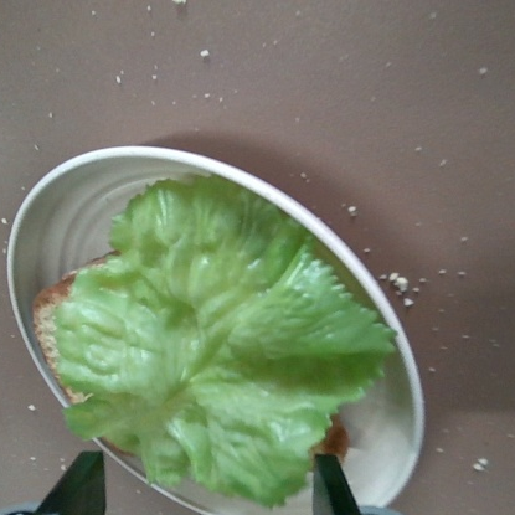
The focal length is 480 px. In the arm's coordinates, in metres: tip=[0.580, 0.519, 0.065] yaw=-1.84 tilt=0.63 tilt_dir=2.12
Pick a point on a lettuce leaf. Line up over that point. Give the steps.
Lettuce leaf: pixel (214, 344)
Spot straight below the gripper: (234, 440)
Error right in the picture: about -0.013 m
Error up in the picture: about 0.033 m
Picture right, in the arm's axes = (cos(yaw), sin(yaw)) = (cos(-1.84), sin(-1.84)) = (-0.266, -0.964)
Picture up, in the arm's axes = (-sin(yaw), cos(yaw)) = (0.964, -0.266)
Move = error right * picture right + error up * picture up = -0.013 * (-0.266, -0.964) + 0.033 * (0.964, -0.266) = (0.035, 0.004) m
Goal = tip + move = (0.580, 0.519) + (0.035, 0.004) = (0.615, 0.523) m
Length of the move = sqrt(0.035^2 + 0.004^2) = 0.035 m
Lined up to begin with (within 0.02 m)? 0.035 >= 0.02, so no
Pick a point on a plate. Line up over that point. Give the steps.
Plate: pixel (62, 222)
Spot straight below the gripper: (234, 440)
Error right in the picture: about -0.100 m
Error up in the picture: about 0.055 m
Picture right, in the arm's axes = (cos(yaw), sin(yaw)) = (cos(-1.84), sin(-1.84)) = (-0.266, -0.964)
Picture up, in the arm's axes = (-sin(yaw), cos(yaw)) = (0.964, -0.266)
Move = error right * picture right + error up * picture up = -0.100 * (-0.266, -0.964) + 0.055 * (0.964, -0.266) = (0.080, 0.082) m
Goal = tip + move = (0.580, 0.519) + (0.080, 0.082) = (0.660, 0.601) m
Length of the move = sqrt(0.080^2 + 0.082^2) = 0.115 m
Lined up to begin with (within 0.02 m)? 0.115 >= 0.02, so no
